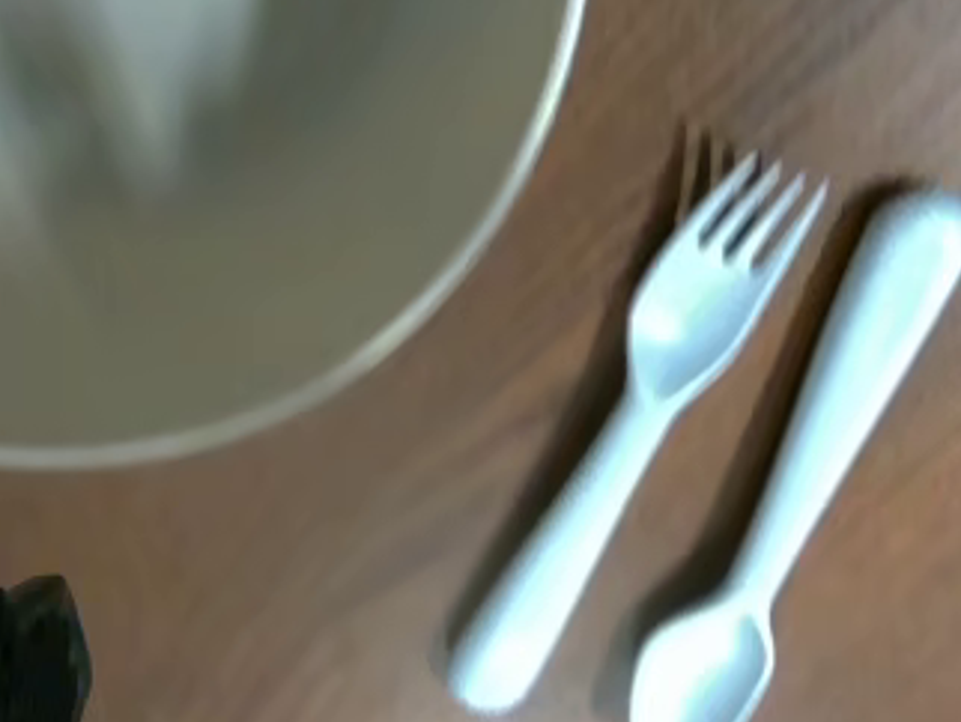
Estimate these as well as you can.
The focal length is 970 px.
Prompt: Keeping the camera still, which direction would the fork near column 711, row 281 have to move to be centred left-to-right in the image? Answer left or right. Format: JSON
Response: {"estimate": "left"}

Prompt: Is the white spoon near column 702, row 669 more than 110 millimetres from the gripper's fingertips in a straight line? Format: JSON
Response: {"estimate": true}

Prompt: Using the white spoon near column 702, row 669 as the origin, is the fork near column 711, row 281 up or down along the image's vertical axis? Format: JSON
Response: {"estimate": "up"}

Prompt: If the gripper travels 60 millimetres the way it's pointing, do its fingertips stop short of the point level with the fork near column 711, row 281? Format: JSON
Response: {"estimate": true}

